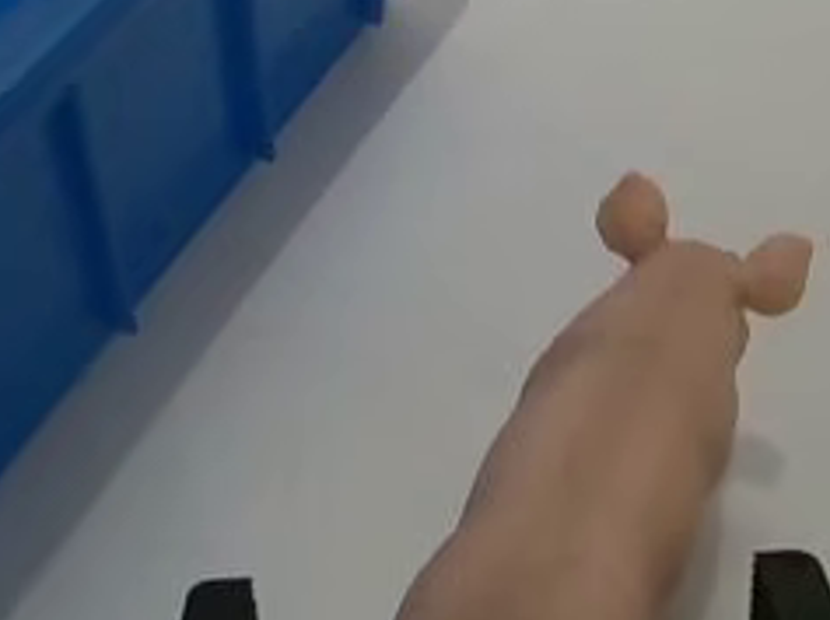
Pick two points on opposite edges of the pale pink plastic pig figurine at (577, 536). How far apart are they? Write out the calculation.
Real size ≈ 2.7 cm
Edge pixels: (467, 499), (686, 573)
Size in pixels = √((686 - 467)² + (573 - 499)²) = 231 px
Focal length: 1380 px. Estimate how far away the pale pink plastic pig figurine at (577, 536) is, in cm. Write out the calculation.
Distance from the camera = focal length · real size / size in pixels = 1380 · 2.7 / 231 = 16.1 cm
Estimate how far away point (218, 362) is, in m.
0.23
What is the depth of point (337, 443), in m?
0.22
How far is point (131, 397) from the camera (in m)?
0.23
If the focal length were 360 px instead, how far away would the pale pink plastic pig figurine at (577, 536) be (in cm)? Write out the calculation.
Distance from the camera = focal length · real size / size in pixels = 360 · 2.7 / 231 = 4.2 cm
